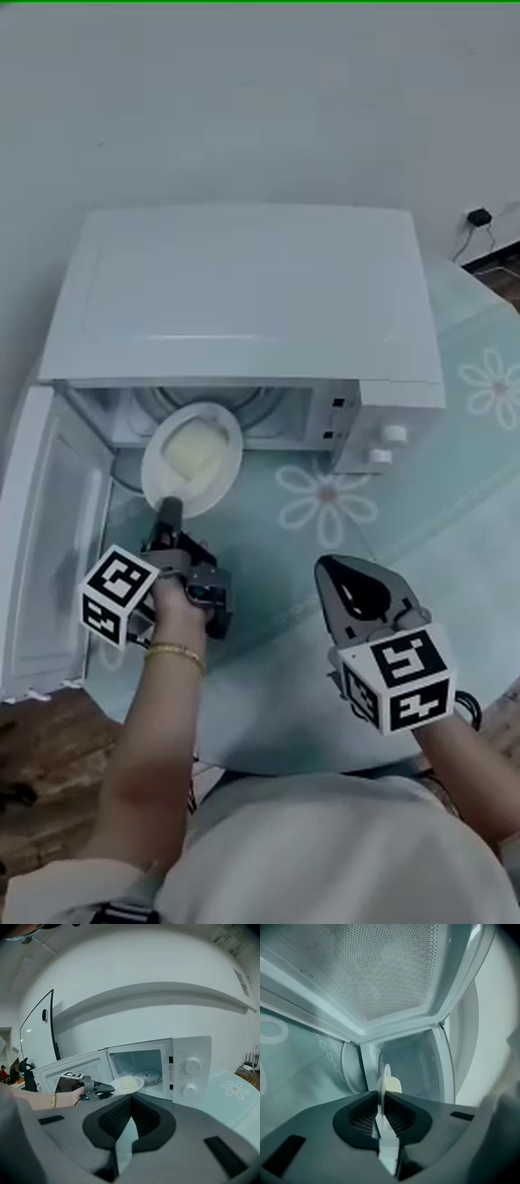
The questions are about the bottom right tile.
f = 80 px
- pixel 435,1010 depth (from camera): 0.13 metres
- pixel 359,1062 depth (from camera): 0.23 metres
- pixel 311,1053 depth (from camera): 0.08 metres
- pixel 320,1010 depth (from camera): 0.07 metres
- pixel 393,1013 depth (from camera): 0.13 metres
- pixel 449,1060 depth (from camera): 0.18 metres
